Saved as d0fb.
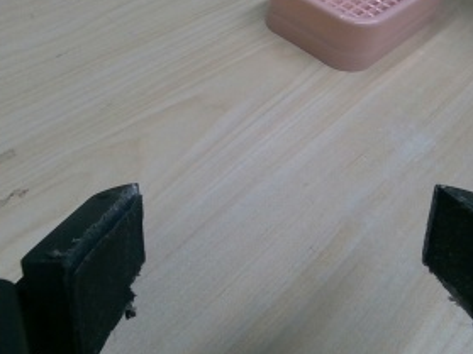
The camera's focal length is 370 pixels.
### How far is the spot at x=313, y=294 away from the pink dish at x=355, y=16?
18.0 centimeters.

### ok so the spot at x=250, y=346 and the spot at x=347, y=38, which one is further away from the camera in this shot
The spot at x=347, y=38.

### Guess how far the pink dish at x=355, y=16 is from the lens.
23.6 centimeters.

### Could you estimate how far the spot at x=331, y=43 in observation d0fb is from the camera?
23.3 centimeters.

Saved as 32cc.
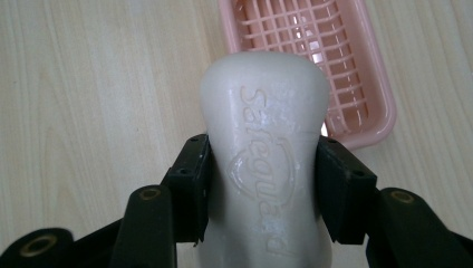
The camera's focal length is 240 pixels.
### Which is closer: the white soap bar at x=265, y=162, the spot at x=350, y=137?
The white soap bar at x=265, y=162.

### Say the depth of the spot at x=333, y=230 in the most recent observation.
7.3 centimeters.

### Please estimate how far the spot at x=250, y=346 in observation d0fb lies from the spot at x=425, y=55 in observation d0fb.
22.8 centimeters.

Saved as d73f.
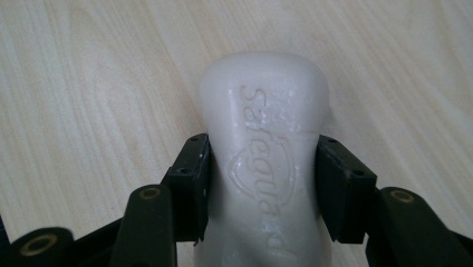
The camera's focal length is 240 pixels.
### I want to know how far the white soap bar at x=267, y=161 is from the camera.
7.1 centimeters.

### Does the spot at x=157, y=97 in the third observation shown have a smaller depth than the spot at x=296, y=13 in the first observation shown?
Yes.

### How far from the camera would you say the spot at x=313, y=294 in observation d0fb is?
15.7 centimeters.

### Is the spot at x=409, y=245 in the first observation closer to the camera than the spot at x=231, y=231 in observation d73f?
No.

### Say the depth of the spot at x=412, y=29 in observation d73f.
13.7 centimeters.

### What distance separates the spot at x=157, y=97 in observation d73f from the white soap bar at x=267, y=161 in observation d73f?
8.1 centimeters.

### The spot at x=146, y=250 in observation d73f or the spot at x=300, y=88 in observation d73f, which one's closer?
The spot at x=146, y=250 in observation d73f.

